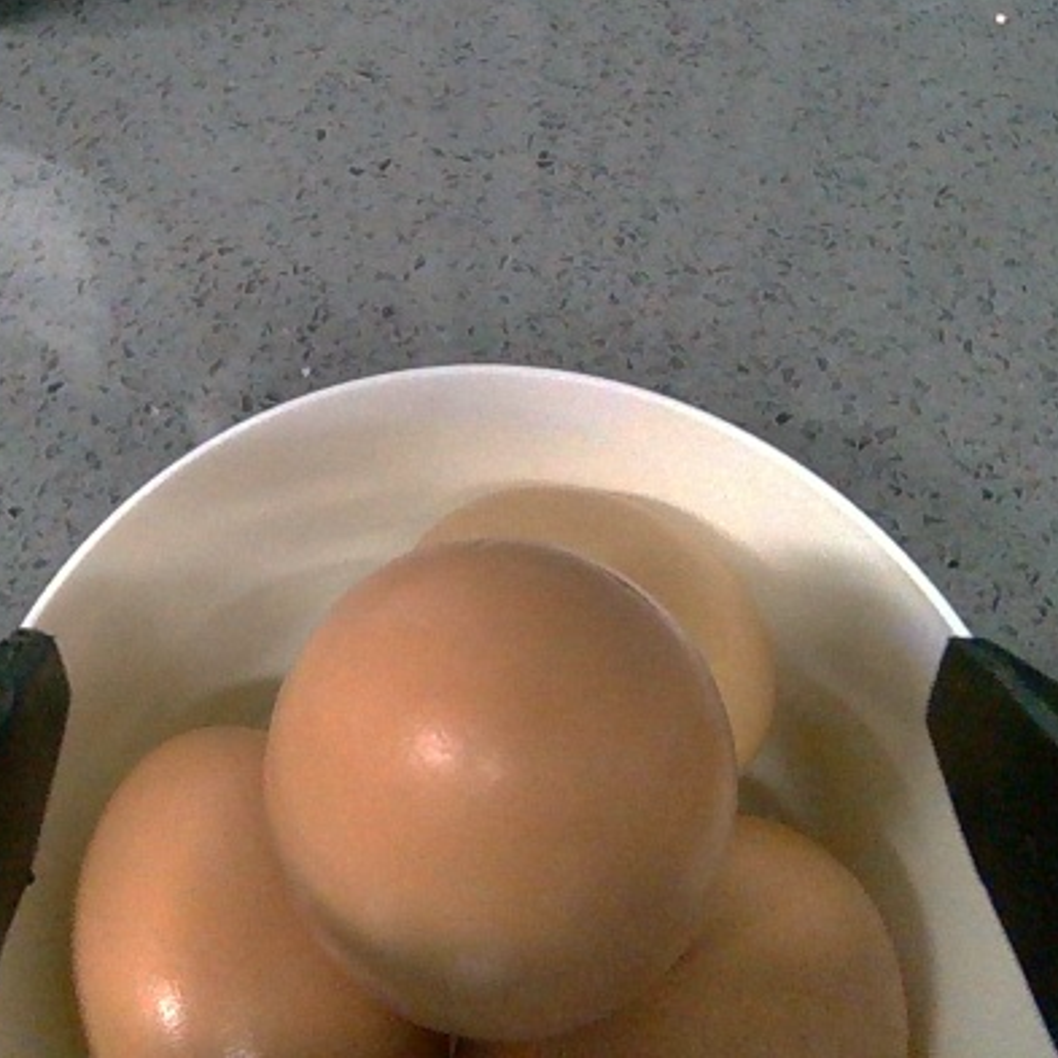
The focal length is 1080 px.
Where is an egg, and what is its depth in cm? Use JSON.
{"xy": [502, 768], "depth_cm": 8.3}
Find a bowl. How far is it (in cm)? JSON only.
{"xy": [184, 607], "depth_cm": 14.4}
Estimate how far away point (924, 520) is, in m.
0.181
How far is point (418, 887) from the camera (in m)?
0.086
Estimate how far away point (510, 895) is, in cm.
8.4
